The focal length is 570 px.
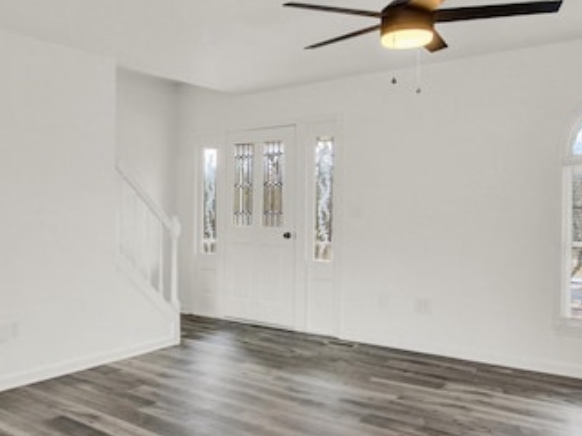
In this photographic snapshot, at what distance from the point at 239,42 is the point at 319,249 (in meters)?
2.49

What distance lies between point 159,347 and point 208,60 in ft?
8.72

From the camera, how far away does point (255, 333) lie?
613 centimetres

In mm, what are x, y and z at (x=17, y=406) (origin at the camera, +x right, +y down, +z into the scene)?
(-1799, 1246, 3518)

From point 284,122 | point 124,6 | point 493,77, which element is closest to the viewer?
point 124,6

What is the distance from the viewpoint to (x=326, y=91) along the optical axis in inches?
240

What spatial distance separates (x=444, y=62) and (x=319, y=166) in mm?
1537

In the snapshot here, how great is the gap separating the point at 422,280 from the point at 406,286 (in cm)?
16

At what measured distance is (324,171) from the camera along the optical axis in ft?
20.2

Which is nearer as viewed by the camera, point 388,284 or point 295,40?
point 295,40

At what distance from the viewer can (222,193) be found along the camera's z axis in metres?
6.78

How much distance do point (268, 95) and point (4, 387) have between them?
4.12 meters

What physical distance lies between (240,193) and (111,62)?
2401 mm

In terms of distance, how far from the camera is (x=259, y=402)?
155 inches

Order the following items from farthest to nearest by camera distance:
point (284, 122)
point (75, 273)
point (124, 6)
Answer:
point (284, 122)
point (75, 273)
point (124, 6)

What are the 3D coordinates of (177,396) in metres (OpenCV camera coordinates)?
(-0.80, 1.25, 3.92)

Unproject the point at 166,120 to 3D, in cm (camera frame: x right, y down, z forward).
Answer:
(-155, -121, 695)

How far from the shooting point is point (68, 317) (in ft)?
14.3

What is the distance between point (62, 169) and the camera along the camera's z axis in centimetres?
432

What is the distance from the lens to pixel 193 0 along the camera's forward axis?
3586mm

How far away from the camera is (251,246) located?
21.5ft

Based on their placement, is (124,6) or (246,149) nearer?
(124,6)

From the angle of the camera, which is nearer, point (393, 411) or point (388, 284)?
point (393, 411)
